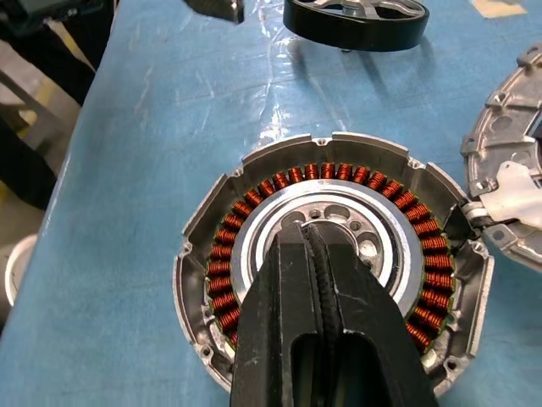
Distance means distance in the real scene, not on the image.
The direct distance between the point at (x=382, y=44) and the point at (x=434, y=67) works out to 3.0 cm.
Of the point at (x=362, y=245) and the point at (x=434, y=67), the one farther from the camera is the point at (x=434, y=67).
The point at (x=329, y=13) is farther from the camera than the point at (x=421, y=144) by 2.5 cm.
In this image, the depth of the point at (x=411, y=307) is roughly 9.3 cm.
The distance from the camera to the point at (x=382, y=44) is 17.9 cm.
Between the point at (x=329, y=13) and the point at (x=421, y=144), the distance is 8.6 cm.
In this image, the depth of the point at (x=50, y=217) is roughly 16.3 cm.
